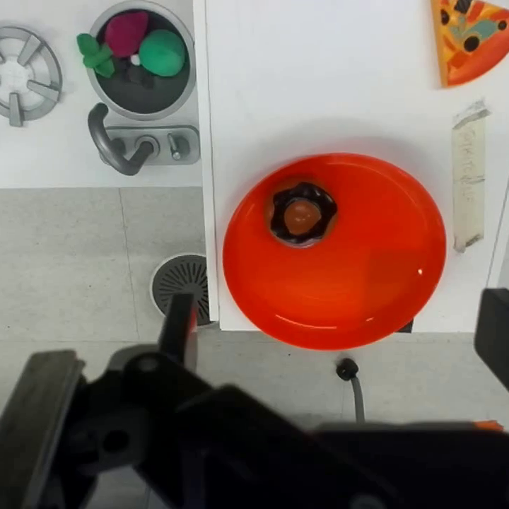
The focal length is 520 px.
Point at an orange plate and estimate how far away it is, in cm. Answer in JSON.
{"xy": [345, 279], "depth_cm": 46.4}
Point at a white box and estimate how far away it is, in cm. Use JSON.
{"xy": [302, 78], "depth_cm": 39.5}
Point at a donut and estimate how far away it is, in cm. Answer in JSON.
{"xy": [301, 215], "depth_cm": 41.9}
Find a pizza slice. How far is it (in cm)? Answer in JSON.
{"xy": [476, 42], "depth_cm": 36.4}
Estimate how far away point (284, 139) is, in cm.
41.7
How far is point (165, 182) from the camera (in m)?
0.831
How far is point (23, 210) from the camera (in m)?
1.361
